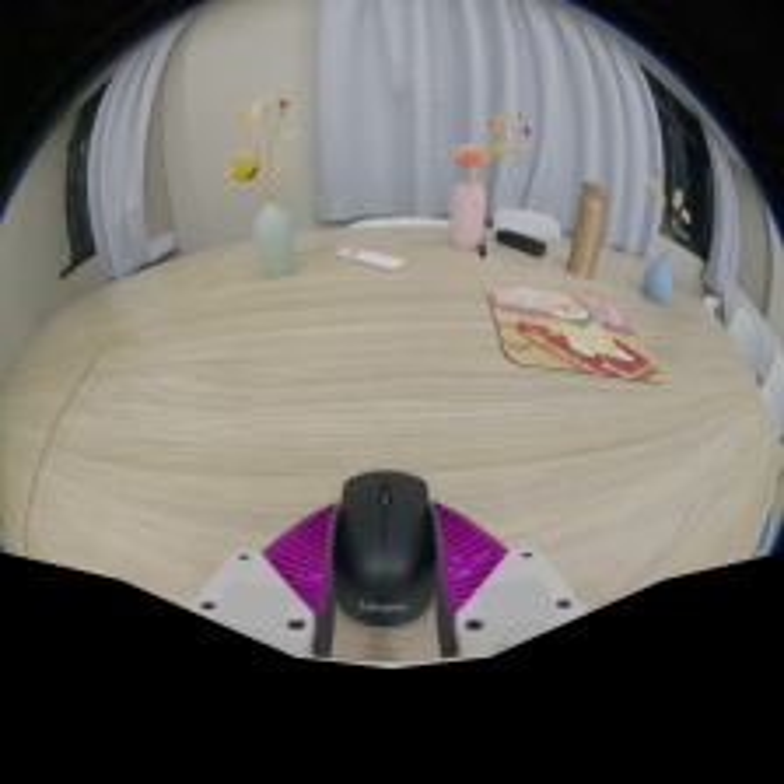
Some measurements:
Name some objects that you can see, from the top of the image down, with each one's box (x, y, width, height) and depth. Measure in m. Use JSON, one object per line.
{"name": "orange flower", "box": [452, 144, 34, 24], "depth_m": 0.418}
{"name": "yellow flower", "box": [228, 150, 31, 36], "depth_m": 0.337}
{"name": "pink vase", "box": [452, 182, 34, 70], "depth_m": 0.496}
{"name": "brown bottle", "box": [567, 182, 42, 98], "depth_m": 0.450}
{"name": "green vase", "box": [252, 203, 42, 77], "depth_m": 0.422}
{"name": "white chair", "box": [494, 210, 70, 28], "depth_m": 1.036}
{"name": "white remote control", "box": [336, 245, 70, 25], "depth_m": 0.534}
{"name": "colorful cartoon mat", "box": [486, 287, 176, 95], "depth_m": 0.362}

